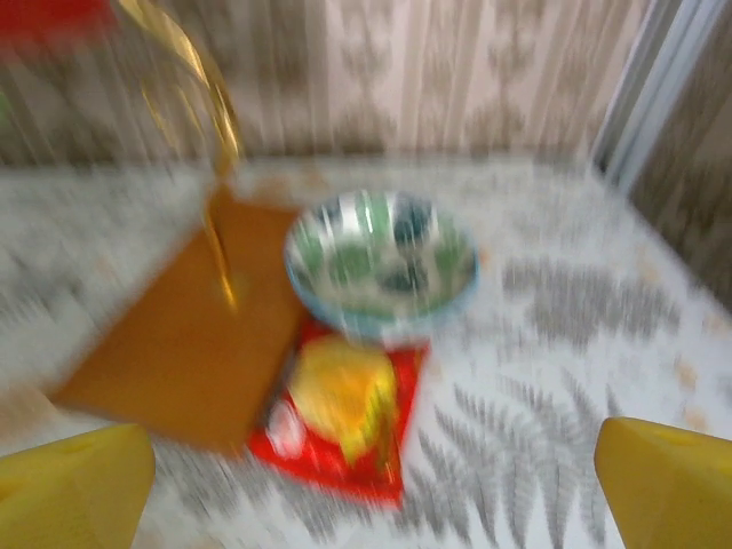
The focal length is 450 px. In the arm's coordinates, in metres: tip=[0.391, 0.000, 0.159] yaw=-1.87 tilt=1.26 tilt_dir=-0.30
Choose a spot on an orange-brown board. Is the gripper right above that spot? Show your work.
Orange-brown board: pixel (187, 368)
Spot straight below the gripper: below the picture
Gap right in the picture ≈ -0.105 m
Gap up in the picture ≈ 0.111 m
Picture right, in the arm's axes = (cos(yaw), sin(yaw)) = (cos(-1.87), sin(-1.87)) = (-0.295, -0.956)
Picture up, in the arm's axes = (-sin(yaw), cos(yaw)) = (0.956, -0.295)
Move = gap right · picture right + gap up · picture up = -0.105 · (-0.295, -0.956) + 0.111 · (0.956, -0.295) = (0.137, 0.068) m
New position = tip + move = (0.391, 0.000) + (0.137, 0.068) = (0.528, 0.068) m
Distance to move = √(0.137² + 0.068²) = 0.153 m
Lined up (within 0.02 m)? 0.153 ≥ 0.02, so no
